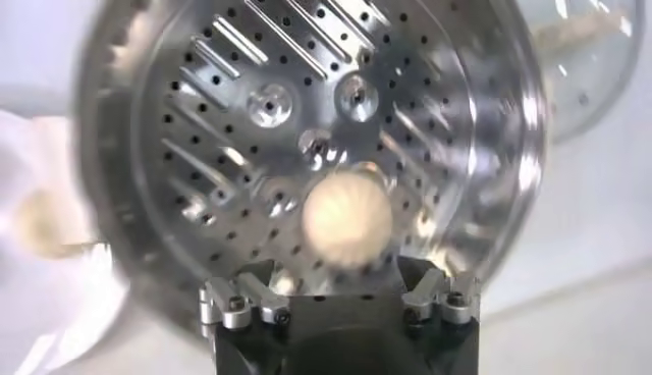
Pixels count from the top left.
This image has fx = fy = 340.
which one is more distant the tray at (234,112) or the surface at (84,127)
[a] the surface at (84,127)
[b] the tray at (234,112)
[b]
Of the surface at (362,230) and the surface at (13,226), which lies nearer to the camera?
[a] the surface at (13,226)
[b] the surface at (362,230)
[b]
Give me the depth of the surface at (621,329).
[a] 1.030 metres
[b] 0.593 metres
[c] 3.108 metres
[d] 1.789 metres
[b]
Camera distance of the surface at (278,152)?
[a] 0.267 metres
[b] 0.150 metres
[a]
